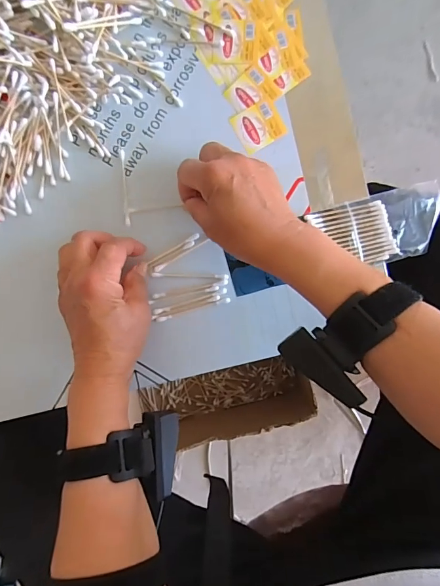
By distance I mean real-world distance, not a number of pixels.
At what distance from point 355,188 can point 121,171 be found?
22.4cm

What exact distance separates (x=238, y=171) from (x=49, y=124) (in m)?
0.191

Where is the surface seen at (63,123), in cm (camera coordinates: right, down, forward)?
(-14.4, -15.6, 34.8)

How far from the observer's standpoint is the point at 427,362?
0.233 metres

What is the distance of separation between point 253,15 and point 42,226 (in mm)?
282

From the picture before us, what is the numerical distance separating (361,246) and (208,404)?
21.99 inches

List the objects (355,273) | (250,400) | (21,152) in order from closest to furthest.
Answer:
(355,273) < (21,152) < (250,400)

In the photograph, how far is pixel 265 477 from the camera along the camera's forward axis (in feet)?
2.706

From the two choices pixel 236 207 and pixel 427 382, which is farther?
pixel 236 207

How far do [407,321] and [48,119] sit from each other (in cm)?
34.6

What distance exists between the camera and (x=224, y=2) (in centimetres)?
35.3

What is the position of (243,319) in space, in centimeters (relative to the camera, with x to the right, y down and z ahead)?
(2.3, 2.6, 36.7)

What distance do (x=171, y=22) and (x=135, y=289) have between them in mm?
255

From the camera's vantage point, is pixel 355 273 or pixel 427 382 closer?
pixel 427 382

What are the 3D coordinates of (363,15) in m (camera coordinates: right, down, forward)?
(0.310, -0.602, 0.818)

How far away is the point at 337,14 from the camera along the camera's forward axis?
0.832 meters

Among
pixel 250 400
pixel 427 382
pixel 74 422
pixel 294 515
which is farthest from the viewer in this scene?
pixel 250 400

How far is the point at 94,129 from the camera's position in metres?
0.354

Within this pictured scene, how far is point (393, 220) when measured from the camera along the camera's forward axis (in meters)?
0.357

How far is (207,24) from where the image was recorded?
35.4cm

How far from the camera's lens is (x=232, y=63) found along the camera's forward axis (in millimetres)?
356

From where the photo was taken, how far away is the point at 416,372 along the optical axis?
0.236 m

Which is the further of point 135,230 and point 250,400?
point 250,400
